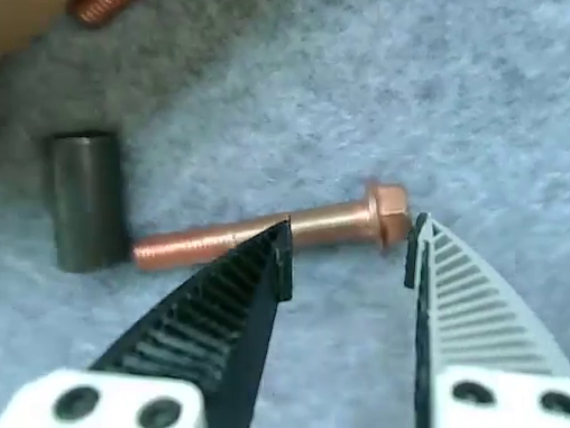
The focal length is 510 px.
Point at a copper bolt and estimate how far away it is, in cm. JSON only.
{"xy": [376, 219], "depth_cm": 12.6}
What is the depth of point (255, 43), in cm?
12.8
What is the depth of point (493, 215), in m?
0.129
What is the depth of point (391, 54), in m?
0.125
